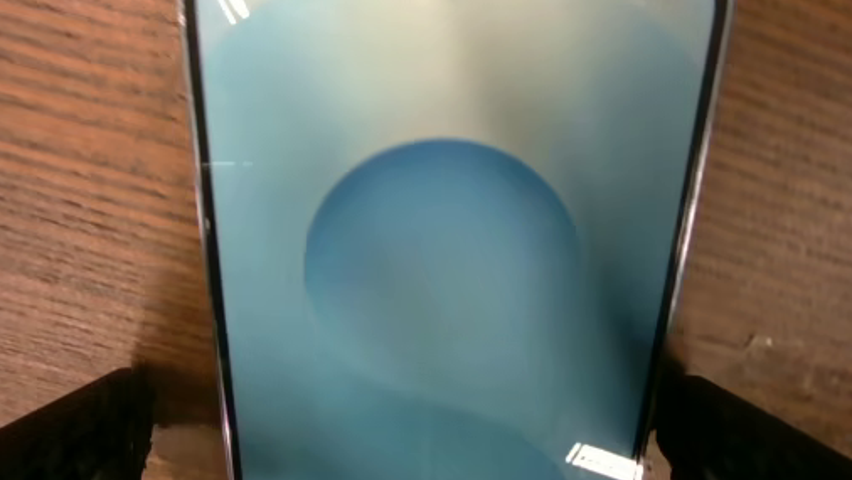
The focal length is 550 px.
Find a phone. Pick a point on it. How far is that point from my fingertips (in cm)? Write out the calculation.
Where the fingertips would meet: pixel (409, 400), depth: about 9.5 cm
Phone: pixel (453, 80), depth: about 7.9 cm
Forward = object depth - fingertip depth = 7.9 - 9.5 = -1.6 cm
Right of the fingertips: about 0.7 cm
Down from the fingertips: about -5.2 cm
Distance = sqrt(forward^2 + right^2 + down^2) = sqrt((-1.6)^2 + 0.7^2 + (-5.2)^2) = 5.5 cm
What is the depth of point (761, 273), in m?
0.090
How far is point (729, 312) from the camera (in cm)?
9.2
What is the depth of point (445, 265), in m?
0.086
